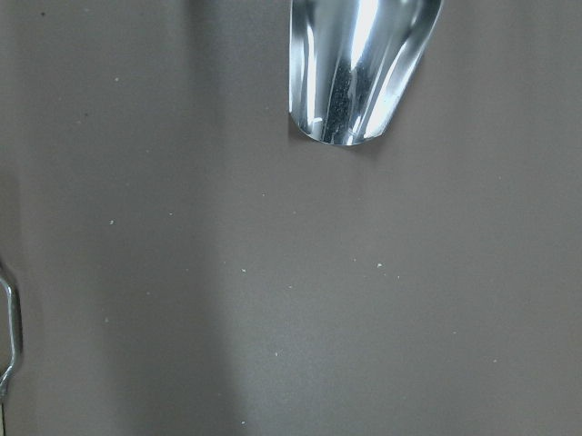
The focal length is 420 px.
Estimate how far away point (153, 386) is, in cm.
32.0
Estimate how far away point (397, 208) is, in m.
0.32
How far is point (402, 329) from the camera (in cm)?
32.6
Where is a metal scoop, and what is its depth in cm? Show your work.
Position in the image: (360, 68)
Endpoints: (289, 73), (414, 73)
Size in the image = 414 − 289 = 125 px
Actual size ≈ 8.6 cm
Distance = focal length × actual size / size in the image = 420 × 8.6 / 125 = 28.9 cm
